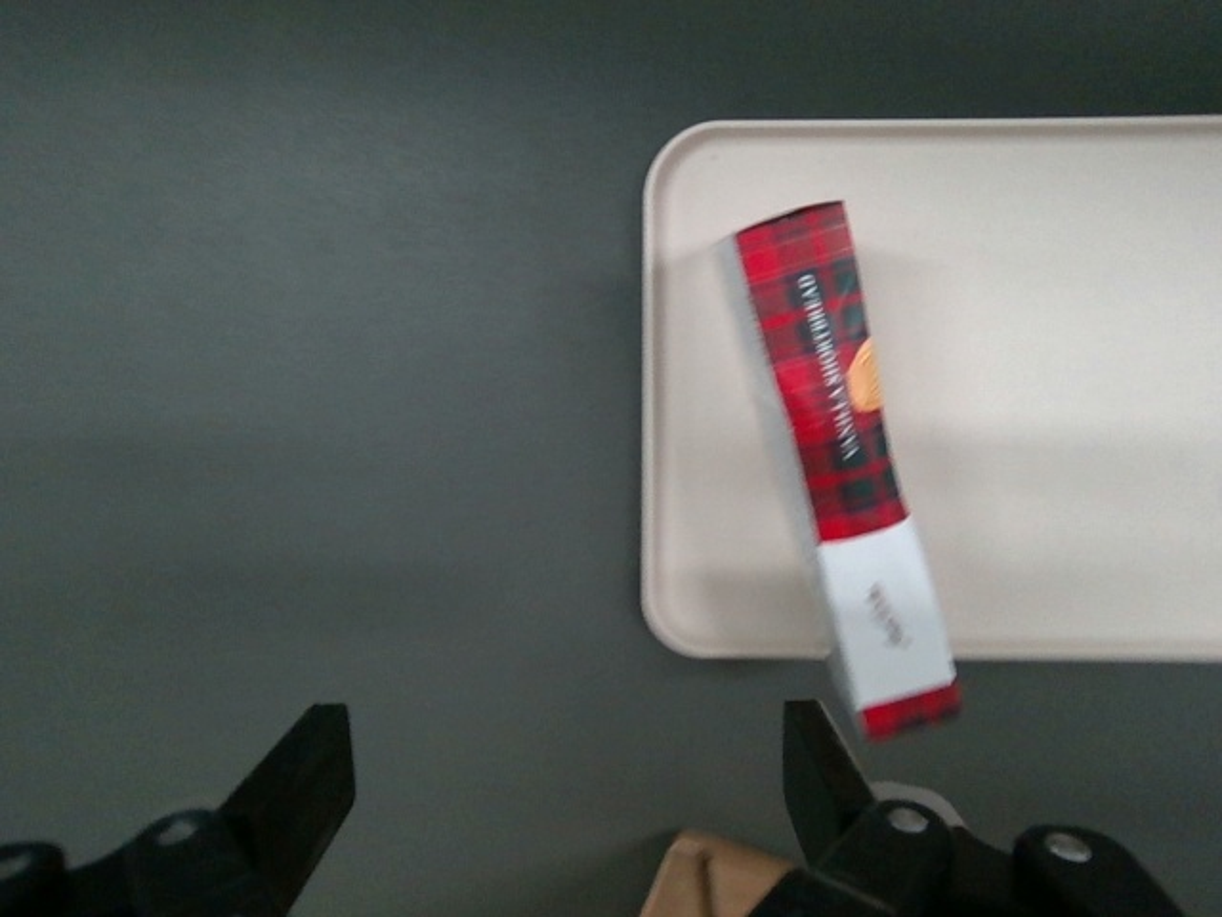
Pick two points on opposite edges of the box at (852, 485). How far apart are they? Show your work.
Physical size ≈ 23.0 cm
Edge pixels: (785, 214), (911, 724)
Size in pixels = √((911 − 785)² + (724 − 214)²) = 525 px
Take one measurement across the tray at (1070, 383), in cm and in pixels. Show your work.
Physical size ≈ 21.5 cm
Edge pixels: (931, 121), (931, 564)
Size in pixels = 564 − 121 = 443 px
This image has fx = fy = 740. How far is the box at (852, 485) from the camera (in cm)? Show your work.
Depth = focal length × physical size / size in pixels = 740 × 23.0 / 525 = 32.4 cm
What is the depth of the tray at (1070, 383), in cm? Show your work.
Depth = focal length × physical size / size in pixels = 740 × 21.5 / 443 = 35.9 cm
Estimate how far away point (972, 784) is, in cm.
41.2
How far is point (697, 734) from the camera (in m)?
0.413
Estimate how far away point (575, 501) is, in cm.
38.7
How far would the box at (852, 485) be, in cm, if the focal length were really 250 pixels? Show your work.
Depth = focal length × physical size / size in pixels = 250 × 23.0 / 525 = 11.0 cm
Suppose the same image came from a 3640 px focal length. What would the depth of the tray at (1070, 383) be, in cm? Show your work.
Depth = focal length × physical size / size in pixels = 3640 × 21.5 / 443 = 176.7 cm
